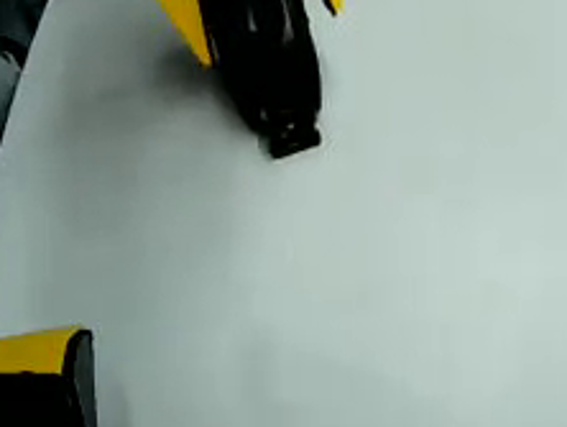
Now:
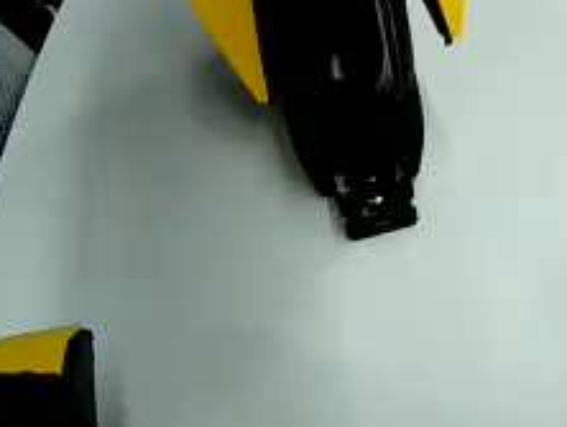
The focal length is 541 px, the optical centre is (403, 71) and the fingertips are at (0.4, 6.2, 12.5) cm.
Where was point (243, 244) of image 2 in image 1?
[200, 176]
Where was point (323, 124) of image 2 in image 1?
[252, 72]
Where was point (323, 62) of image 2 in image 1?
[243, 17]
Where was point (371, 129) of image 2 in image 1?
[282, 75]
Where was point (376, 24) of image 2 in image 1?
[280, 2]
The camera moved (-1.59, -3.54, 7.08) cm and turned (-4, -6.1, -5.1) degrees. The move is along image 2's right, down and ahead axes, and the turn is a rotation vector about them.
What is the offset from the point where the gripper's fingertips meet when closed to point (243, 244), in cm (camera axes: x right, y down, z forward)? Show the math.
In image 1: (200, 176)
Lens distortion: significant, but it mostly cancels in the depth
Corrected for the turn = (200, 176) rotated by (4, 6.1, 5.1) degrees = (259, 119)
Parallax in y = 119 − 244 = -125 px
Pixels from centre = 119 − 71 = 48 px
Depth = (focal length × move down − pixels from centre × move ahead) ÷ parallax = (541 × (-3.54) − 48 × 7.08) ÷ (-125) = (-1915.14 − 339.84) ÷ (-125) = -2254.98 ÷ (-125) = 18.0 cm
Right of the camera ≈ -5.7 cm
Down from the camera ≈ 6.2 cm
From the fingertips = (right, down, depth) − fingertips = (-5.7, 6.2, 18.0) − (0.4, 6.2, 12.5) = (-6.1, 0.0, 5.5) cm
Is that point where the fingertips would close? no
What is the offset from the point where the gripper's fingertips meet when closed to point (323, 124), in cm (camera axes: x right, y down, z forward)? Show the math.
In image 1: (252, 72)
Lens distortion: small
Corrected for the turn = (252, 72) rotated by (4, 6.1, 5.1) degrees = (314, 24)
Parallax in y = 24 − 124 = -100 px
Pixels from centre = 24 − 71 = -47 px
Depth = (focal length × move down − pixels from centre × move ahead) ÷ parallax = (541 × (-3.54) − (-47) × 7.08) ÷ (-100) = (-1915.14 − (-332.76)) ÷ (-100) = -1582.38 ÷ (-100) = 15.8 cm
Right of the camera = (x − centre x) × depth ÷ focal length = (323 − 403) × 15.8 ÷ 541 = -2.3 cm
Down from the camera = (y − centre y) × depth ÷ focal length = (124 − 71) × 15.8 ÷ 541 = 1.5 cm
From the fingertips = (right, down, depth) − fingertips = (-2.3, 1.5, 15.8) − (0.4, 6.2, 12.5) = (-2.7, -4.7, 3.3) cm
Is that point where the fingertips would close? no
